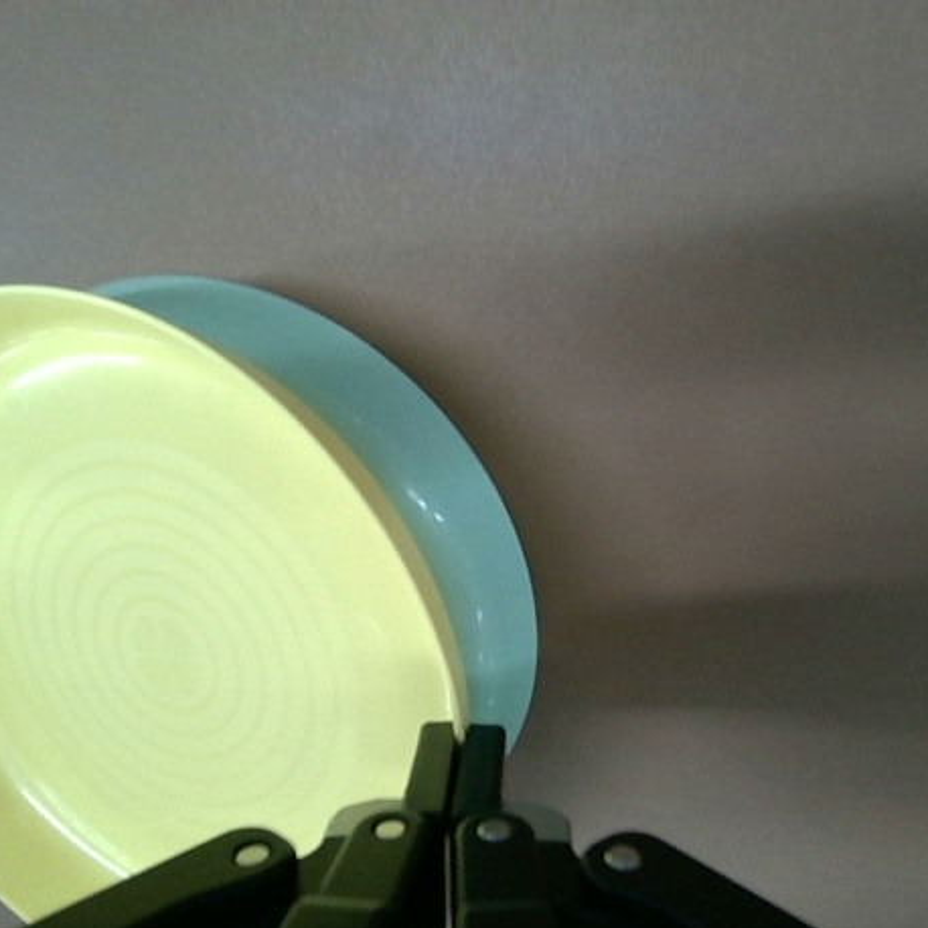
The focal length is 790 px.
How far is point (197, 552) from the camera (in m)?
0.199
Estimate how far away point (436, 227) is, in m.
0.176
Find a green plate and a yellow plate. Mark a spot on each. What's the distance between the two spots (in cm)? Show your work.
Green plate: pixel (454, 497), depth ≈ 19.1 cm
Yellow plate: pixel (132, 608), depth ≈ 21.3 cm
Difference across the image ≈ 9.5 cm
Depth difference = 21.3 - 19.1 = 2.2 cm
Distance = √(difference across the image² + depth difference²) = √(9.5² + 2.2²) = 9.8 cm
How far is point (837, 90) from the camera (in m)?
0.147
